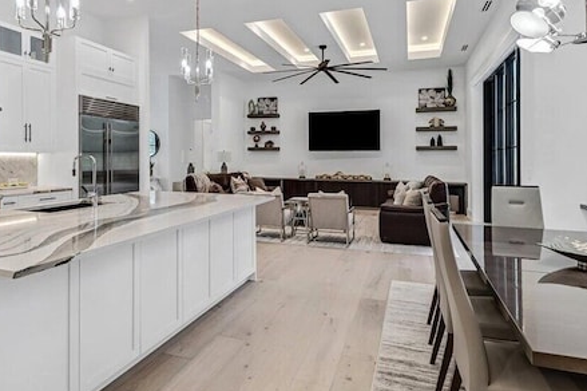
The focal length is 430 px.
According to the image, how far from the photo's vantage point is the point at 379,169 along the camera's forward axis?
10.5 metres

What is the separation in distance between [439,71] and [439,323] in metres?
8.32

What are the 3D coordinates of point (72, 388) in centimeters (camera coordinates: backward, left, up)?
(-197, 105, -91)

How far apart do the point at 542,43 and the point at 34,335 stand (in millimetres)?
3191

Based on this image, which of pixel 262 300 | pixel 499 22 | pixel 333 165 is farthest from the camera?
pixel 333 165

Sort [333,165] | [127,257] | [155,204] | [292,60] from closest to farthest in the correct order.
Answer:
[127,257]
[155,204]
[292,60]
[333,165]

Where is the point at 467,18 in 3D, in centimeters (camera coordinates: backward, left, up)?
(-619, -243, 251)

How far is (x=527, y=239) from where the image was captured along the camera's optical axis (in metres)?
3.18

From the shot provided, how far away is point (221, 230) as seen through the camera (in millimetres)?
3603

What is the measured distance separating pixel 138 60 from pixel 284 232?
3315mm

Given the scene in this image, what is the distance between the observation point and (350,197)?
10.4 meters

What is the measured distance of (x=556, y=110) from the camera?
168 inches

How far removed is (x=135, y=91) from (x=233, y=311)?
359cm

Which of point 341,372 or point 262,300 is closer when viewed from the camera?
point 341,372

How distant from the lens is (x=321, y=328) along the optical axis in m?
3.32

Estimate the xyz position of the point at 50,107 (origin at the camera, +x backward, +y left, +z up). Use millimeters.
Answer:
(-4580, 2804, 1008)

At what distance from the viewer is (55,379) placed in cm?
188

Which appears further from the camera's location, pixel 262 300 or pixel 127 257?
pixel 262 300

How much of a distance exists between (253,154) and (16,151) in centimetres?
728

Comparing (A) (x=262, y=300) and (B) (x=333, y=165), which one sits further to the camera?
(B) (x=333, y=165)

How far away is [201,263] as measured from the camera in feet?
10.7

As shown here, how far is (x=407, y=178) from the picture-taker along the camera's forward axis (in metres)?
10.3

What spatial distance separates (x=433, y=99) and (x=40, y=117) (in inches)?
327
